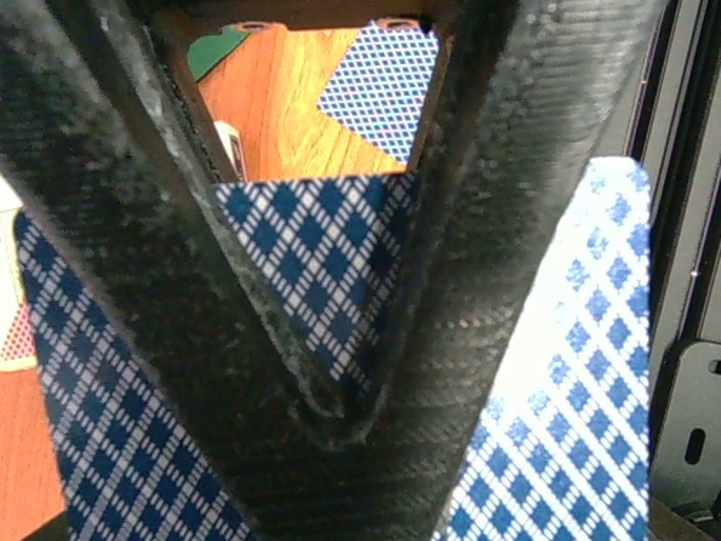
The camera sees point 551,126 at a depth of 1.5 inches.
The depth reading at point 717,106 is 9.3 inches.
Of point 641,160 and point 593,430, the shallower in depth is point 593,430.
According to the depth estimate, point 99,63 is 1.5 inches from the camera.
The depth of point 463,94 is 1.5 inches.
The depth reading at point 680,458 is 9.2 inches.
